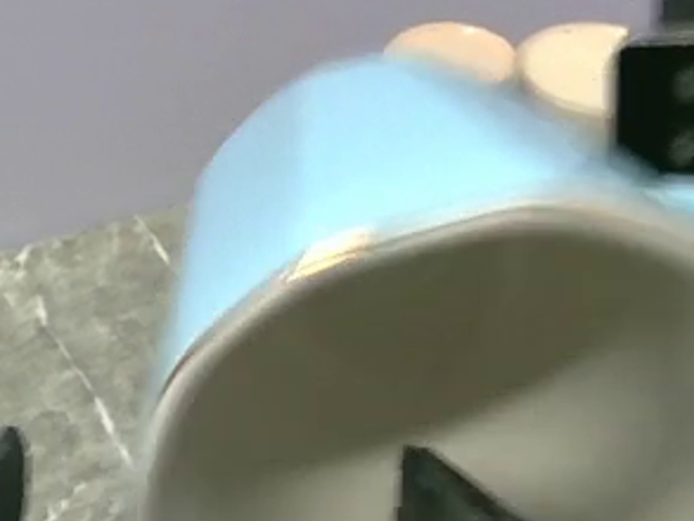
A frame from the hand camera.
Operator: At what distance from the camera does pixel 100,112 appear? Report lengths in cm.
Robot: 65.3
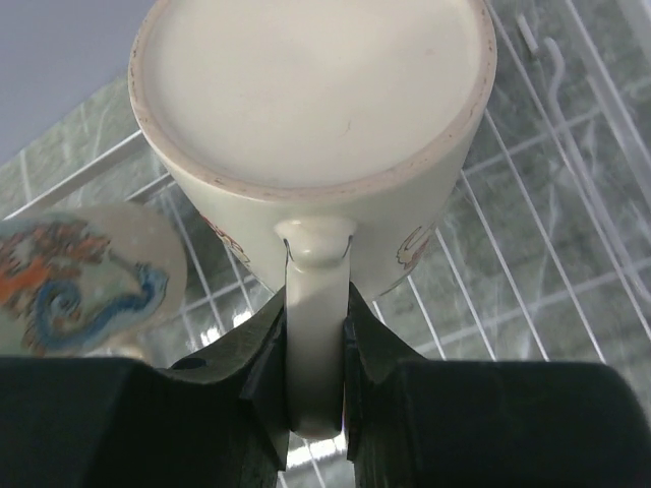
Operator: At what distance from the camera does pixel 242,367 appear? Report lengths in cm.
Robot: 7.4
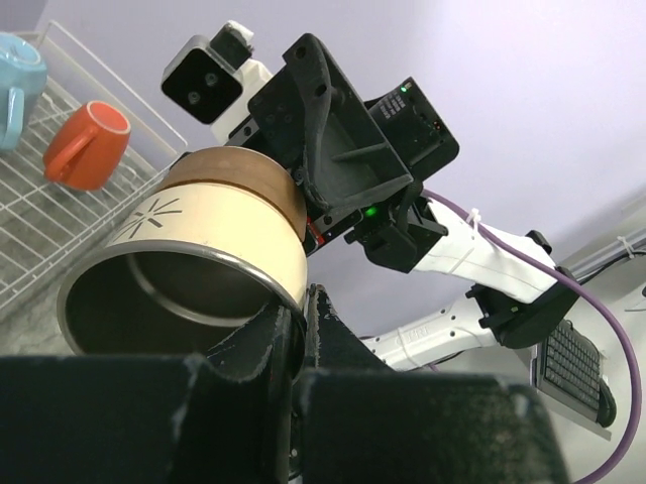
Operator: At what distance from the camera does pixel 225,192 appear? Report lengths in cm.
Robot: 13.0
